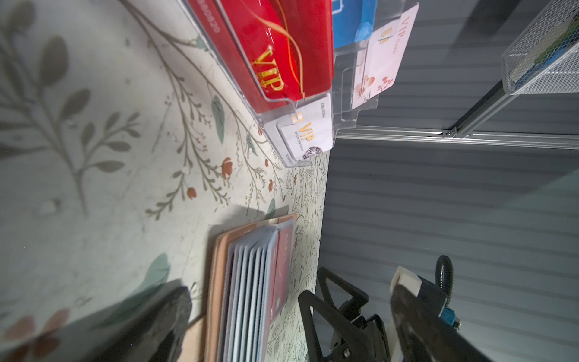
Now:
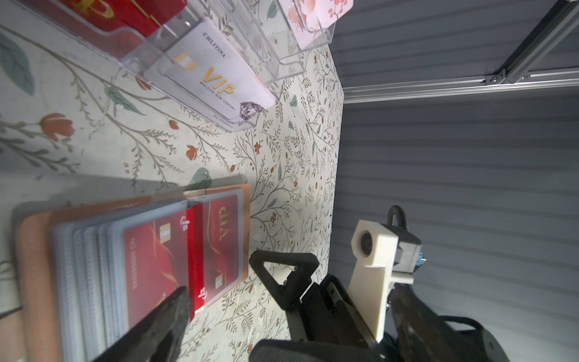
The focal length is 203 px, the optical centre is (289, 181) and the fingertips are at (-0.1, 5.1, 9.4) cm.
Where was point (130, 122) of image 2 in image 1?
[251, 162]
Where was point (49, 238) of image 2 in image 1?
[226, 257]
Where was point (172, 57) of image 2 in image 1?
[292, 115]
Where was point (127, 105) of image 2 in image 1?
[252, 148]
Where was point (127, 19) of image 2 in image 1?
[287, 92]
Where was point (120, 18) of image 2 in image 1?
[283, 91]
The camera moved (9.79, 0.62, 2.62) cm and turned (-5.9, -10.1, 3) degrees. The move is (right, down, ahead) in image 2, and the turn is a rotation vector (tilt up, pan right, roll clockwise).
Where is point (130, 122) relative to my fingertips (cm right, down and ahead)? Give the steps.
Same point in image 1: (251, 162)
Lens distortion: small
Corrected for the turn = (251, 162) rotated by (5.9, 10.1, -3) degrees = (285, 142)
Parallax in x = 285 - 130 = 155 px
Pixels from centre = 285 - 289 = -4 px
Depth = (focal length · move right - pixels from centre · move ahead) / parallax = (203 · 9.79 - (-4) · 2.62) / 155 = (1987.37 - (-10.48)) / 155 = 1997.85 / 155 = 12.9 cm
Right of the camera ≈ -10.2 cm
Down from the camera ≈ -3.5 cm
From the fingertips = (right, down, depth) - fingertips = (-10.2, -3.5, 12.9) - (-0.1, 5.1, 9.4) = (-10.1, -8.6, 3.5) cm
Between the fingers? no
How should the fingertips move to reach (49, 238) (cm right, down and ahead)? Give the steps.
Same point in image 1: (226, 257)
Lens distortion: small
Corrected for the turn = (226, 257) rotated by (5.9, 10.1, -3) degrees = (268, 234)
Parallax in x = 268 - 49 = 219 px
Pixels from centre = 268 - 289 = -21 px
Depth = (focal length · move right - pixels from centre · move ahead) / parallax = (203 · 9.79 - (-21) · 2.62) / 219 = (1987.37 - (-55.02)) / 219 = 2042.39 / 219 = 9.3 cm
Right of the camera ≈ -11.1 cm
Down from the camera ≈ 2.4 cm
From the fingertips = (right, down, depth) - fingertips = (-11.1, 2.4, 9.3) - (-0.1, 5.1, 9.4) = (-11.0, -2.7, -0.1) cm
Between the fingers? no
